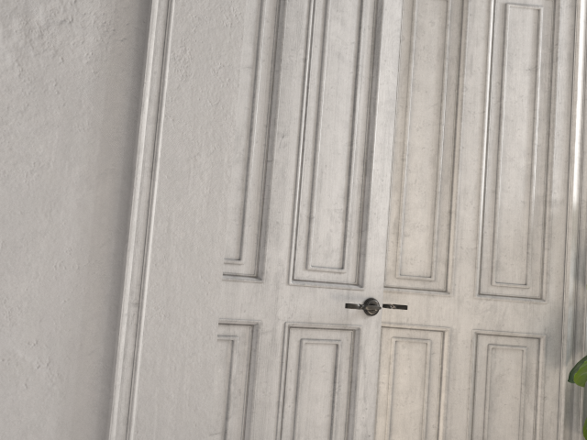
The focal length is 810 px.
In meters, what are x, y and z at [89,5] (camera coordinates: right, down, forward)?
(-0.78, -0.82, 3.08)

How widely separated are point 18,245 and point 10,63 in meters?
0.66

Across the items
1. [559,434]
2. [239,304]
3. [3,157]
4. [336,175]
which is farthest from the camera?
[559,434]

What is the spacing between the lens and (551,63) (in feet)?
13.9

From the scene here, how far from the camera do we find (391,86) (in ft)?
12.2

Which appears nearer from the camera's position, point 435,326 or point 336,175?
point 336,175

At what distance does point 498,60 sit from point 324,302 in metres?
1.66

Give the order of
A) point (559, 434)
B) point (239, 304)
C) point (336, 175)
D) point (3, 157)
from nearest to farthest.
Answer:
point (3, 157) < point (239, 304) < point (336, 175) < point (559, 434)

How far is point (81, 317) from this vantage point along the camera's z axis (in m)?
3.03

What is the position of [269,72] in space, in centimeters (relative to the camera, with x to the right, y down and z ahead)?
(-10, -63, 345)

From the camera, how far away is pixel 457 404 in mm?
4054

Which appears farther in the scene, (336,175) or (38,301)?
(336,175)

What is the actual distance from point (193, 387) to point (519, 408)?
1.78 m

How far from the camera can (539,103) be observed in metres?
4.21

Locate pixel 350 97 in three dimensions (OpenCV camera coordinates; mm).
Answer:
(258, -550, 3634)

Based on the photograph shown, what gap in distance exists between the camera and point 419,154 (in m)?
4.15

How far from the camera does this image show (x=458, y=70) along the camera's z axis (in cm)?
419

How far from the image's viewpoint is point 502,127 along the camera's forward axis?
4.18 meters

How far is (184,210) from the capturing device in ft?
10.6

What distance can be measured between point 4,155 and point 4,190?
13cm

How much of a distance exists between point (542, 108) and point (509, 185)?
0.45 metres

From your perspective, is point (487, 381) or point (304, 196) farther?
point (487, 381)

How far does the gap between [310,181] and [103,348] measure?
44.0 inches
